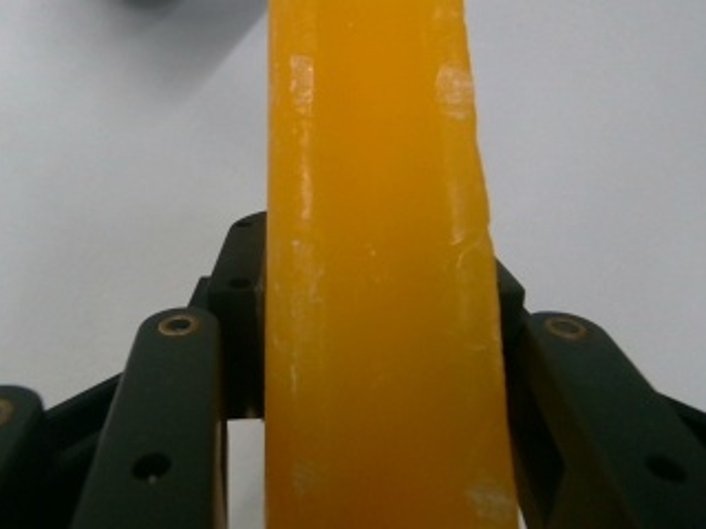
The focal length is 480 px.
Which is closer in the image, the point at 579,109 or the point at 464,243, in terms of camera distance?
the point at 464,243

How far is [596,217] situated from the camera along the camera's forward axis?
8.12 inches

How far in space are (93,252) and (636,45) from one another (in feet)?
0.820

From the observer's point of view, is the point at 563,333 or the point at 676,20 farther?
the point at 676,20

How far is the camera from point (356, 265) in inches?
2.89

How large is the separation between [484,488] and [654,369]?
0.163 m

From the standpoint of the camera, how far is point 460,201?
78 mm

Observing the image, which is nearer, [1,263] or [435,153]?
[435,153]

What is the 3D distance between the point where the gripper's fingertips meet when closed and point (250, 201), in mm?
91

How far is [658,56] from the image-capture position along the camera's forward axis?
0.225 metres

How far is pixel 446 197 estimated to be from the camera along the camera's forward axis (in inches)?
3.05

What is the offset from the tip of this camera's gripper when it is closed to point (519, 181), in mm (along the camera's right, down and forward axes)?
(73, -30, 97)

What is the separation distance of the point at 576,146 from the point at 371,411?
185 mm

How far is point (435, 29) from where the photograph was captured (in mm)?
85

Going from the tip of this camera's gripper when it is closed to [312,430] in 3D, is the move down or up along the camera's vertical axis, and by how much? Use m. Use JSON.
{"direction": "down", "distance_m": 0.028}

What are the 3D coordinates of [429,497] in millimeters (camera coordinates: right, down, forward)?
(10, 31, 65)

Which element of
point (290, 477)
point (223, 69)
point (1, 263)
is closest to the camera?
point (290, 477)

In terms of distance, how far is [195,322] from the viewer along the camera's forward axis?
76mm

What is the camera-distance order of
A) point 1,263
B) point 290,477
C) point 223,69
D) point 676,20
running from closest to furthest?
point 290,477 < point 1,263 < point 223,69 < point 676,20

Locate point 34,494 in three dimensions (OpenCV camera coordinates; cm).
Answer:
(-3.9, 2.8, 5.5)

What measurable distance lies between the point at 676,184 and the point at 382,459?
208mm

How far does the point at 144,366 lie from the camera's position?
65 mm

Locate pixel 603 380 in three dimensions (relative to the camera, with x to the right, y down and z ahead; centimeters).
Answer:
(3.4, 1.6, 6.8)

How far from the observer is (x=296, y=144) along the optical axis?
78 mm

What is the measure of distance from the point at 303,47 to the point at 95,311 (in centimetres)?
13.7

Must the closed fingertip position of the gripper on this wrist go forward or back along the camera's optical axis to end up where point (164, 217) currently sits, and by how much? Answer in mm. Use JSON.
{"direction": "forward", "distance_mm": 75}
